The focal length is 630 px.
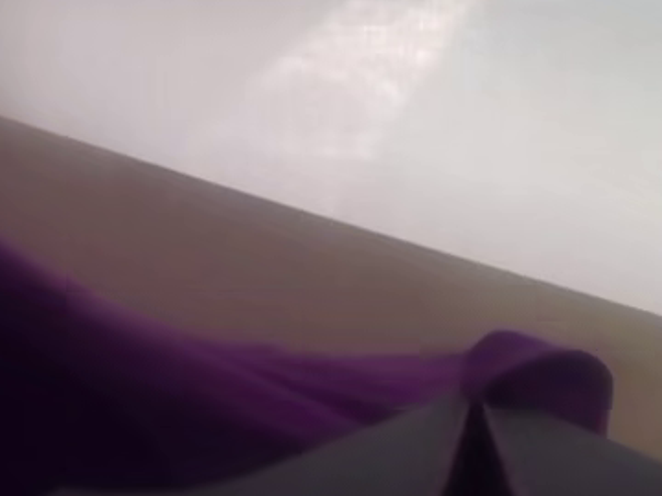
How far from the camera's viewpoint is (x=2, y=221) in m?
0.366

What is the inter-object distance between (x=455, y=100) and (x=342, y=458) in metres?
0.384

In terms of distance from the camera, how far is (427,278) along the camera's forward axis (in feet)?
1.073

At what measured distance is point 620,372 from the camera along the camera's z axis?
0.277 m

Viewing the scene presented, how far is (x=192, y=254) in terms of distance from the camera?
0.343 meters

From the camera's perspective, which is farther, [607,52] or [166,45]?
[166,45]

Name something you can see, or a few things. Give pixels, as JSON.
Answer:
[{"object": "shirt", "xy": [239, 381]}]

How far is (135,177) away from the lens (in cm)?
39.5

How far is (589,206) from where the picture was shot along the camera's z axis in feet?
1.376

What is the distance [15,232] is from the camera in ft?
1.174

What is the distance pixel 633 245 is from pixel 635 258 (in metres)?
0.012

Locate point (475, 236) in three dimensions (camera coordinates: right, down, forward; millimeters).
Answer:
(110, -9, 476)

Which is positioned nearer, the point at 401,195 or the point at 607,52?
the point at 607,52

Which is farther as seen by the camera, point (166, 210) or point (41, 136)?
point (41, 136)

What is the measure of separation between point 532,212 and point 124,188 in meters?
0.284

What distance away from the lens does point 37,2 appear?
550mm

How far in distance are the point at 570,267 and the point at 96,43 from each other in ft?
1.516

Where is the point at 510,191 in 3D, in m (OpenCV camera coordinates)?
(0.128, -0.041, 0.442)
